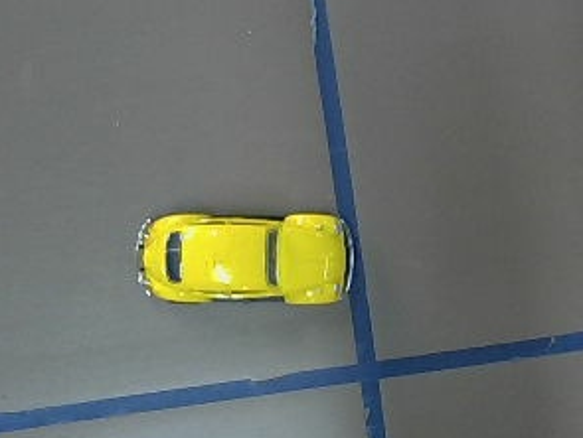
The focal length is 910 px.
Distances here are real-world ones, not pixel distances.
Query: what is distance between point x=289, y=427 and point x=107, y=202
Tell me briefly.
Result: Between point x=289, y=427 and point x=107, y=202, the distance is 15.7 cm.
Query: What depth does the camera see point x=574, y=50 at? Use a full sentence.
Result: From where the picture was taken, point x=574, y=50 is about 49.5 cm away.
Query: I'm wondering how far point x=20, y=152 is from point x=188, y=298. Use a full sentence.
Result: The vector from point x=188, y=298 to point x=20, y=152 has a length of 12.1 cm.
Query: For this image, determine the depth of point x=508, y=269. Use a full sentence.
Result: From the viewpoint of this photo, point x=508, y=269 is 49.1 cm away.
